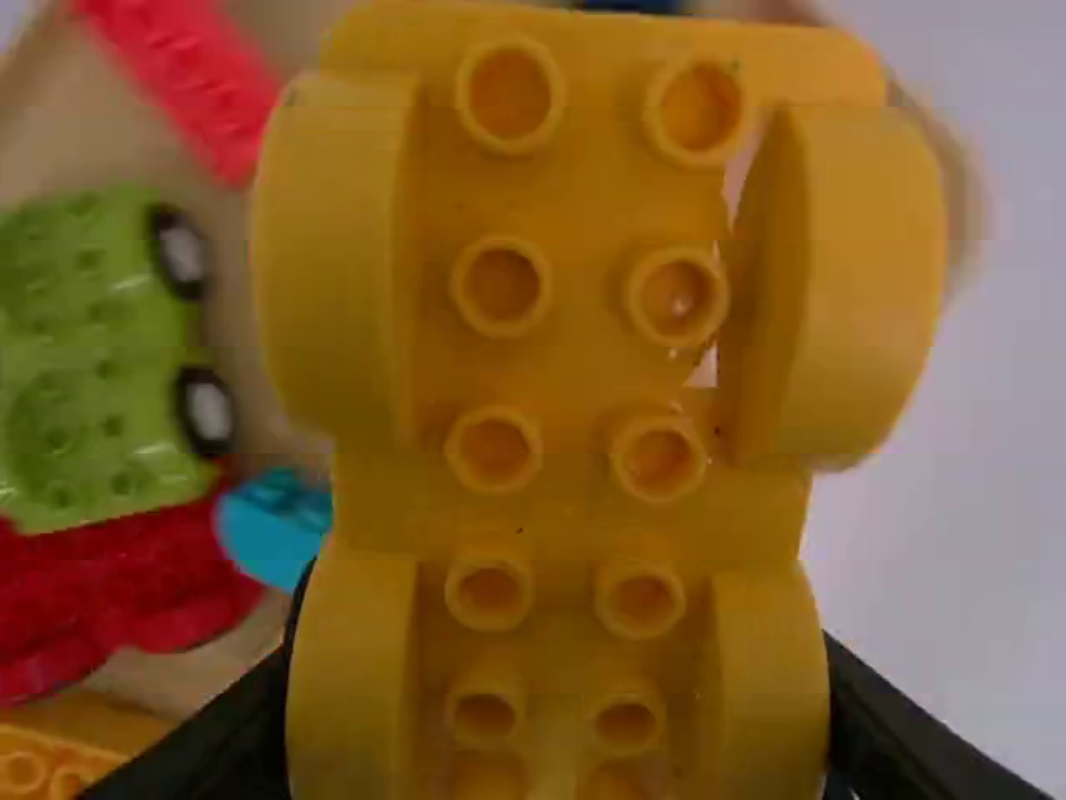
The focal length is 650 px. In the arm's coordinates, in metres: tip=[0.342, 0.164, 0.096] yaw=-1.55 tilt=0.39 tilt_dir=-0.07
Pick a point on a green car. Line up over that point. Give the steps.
Green car: pixel (117, 412)
Where the gripper would land: (550, 642)
Offset right in the picture ≈ -0.112 m
Offset up in the picture ≈ 0.029 m
Picture right, in the arm's axes = (cos(yaw), sin(yaw)) = (cos(-1.55), sin(-1.55)) = (0.021, -1.000)
Picture up, in the arm's axes = (-sin(yaw), cos(yaw)) = (1.000, 0.021)
Move = offset right * picture right + offset up * picture up = -0.112 * (0.021, -1.000) + 0.029 * (1.000, 0.021) = (0.027, 0.113) m
New position = tip + move = (0.342, 0.164) + (0.027, 0.113) = (0.369, 0.277) m
Length of the move = sqrt(0.027^2 + 0.113^2) = 0.116 m
Lined up before moving (within 0.02 m)? 0.116 >= 0.02, so no
